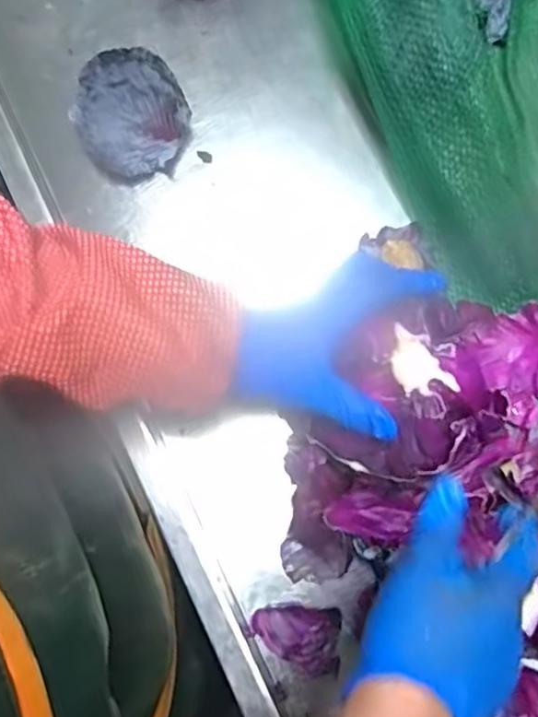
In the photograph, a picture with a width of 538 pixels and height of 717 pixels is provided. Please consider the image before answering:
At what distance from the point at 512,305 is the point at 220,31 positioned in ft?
1.183

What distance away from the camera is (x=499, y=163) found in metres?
0.477

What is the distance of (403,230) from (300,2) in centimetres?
24.5

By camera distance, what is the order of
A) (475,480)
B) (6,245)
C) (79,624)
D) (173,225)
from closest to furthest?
1. (79,624)
2. (6,245)
3. (475,480)
4. (173,225)

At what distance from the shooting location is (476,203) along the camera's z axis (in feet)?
1.619

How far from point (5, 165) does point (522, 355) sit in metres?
0.444

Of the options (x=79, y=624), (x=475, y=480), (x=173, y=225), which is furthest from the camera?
(x=173, y=225)

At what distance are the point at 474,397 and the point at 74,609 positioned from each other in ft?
0.860

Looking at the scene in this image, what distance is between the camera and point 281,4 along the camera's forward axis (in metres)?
0.572

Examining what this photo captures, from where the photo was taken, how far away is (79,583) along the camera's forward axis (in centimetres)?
27.4

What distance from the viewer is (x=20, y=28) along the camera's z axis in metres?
0.572

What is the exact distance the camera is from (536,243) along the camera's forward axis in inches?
19.41

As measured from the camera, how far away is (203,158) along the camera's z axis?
55.2 centimetres

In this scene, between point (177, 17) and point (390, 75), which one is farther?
point (177, 17)

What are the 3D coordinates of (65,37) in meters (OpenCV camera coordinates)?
(-0.190, -0.301, 0.570)

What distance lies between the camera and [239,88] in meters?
0.566

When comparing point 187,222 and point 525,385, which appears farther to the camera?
point 187,222

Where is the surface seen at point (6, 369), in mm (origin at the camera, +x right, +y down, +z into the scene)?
(-138, 4, 339)

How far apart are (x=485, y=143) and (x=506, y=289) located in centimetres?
11.8

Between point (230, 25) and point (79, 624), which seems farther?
point (230, 25)

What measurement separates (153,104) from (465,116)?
10.45 inches

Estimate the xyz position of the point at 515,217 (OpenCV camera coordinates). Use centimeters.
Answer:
(19.2, -11.1, 49.0)

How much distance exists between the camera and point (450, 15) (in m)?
0.462
